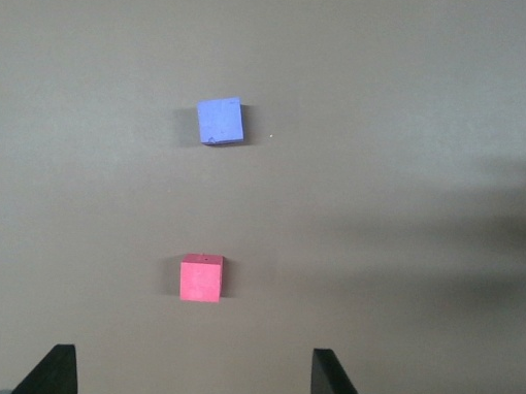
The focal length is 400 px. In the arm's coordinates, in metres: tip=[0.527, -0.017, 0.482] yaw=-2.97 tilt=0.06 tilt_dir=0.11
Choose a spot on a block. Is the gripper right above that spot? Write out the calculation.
Block: pixel (201, 269)
Going straight down, the gripper lands at: (231, 232)
Error right in the image ≈ -0.043 m
Error up in the image ≈ -0.048 m
Image right, in the arm's axes = (cos(yaw), sin(yaw)) = (cos(-2.97), sin(-2.97)) = (-0.985, -0.171)
Image up, in the arm's axes = (-sin(yaw), cos(yaw)) = (0.171, -0.985)
Move = error right × image right + error up × image up = -0.043 × (-0.985, -0.171) + (-0.048) × (0.171, -0.985) = (0.034, 0.055) m
Target = tip + move = (0.527, -0.017) + (0.034, 0.055) = (0.561, 0.038) m
Length of the move = √(0.034² + 0.055²) = 0.065 m
Lined up (within 0.02 m)? 0.065 ≥ 0.02, so no
